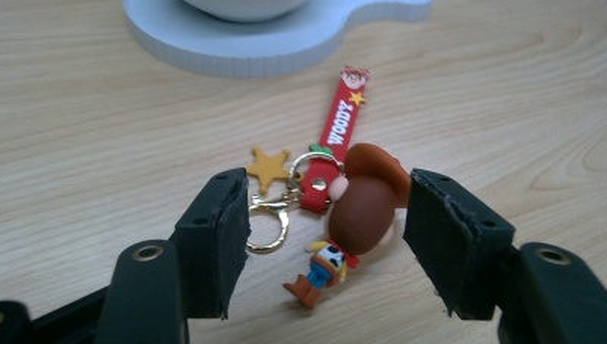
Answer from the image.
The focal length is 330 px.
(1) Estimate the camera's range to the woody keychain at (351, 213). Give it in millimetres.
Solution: 136 mm
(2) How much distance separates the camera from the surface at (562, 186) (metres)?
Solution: 0.190 m
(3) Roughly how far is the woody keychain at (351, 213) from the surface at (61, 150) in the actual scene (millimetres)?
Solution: 150 mm
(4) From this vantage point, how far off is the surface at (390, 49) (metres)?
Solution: 0.257 m
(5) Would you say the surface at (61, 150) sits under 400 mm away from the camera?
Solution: yes
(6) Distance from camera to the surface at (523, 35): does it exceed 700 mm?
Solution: no
